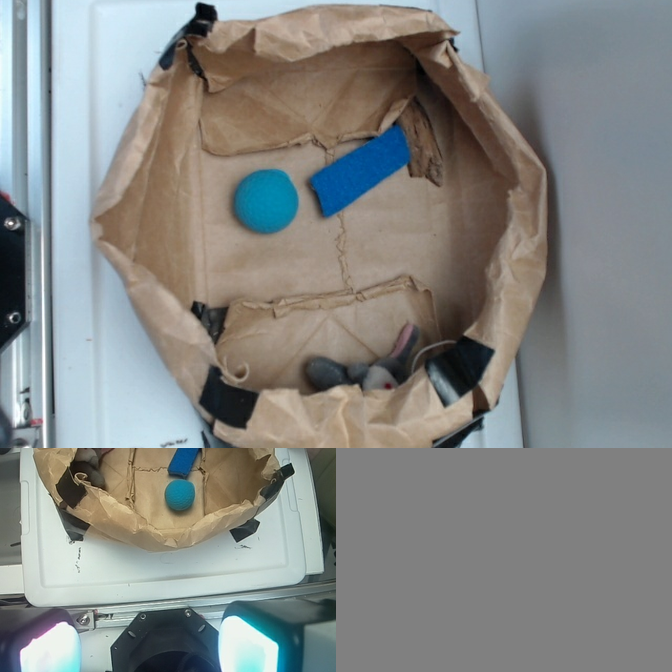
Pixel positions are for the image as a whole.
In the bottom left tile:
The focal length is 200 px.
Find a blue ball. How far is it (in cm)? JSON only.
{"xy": [179, 495], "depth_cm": 25.7}
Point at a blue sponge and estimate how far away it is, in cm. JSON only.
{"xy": [187, 453], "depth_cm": 26.9}
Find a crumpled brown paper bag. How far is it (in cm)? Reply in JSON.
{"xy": [140, 526], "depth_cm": 16.2}
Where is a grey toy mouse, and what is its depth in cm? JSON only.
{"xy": [89, 463], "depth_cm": 25.8}
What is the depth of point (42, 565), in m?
0.285
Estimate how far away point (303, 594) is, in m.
0.270
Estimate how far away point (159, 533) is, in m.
0.155
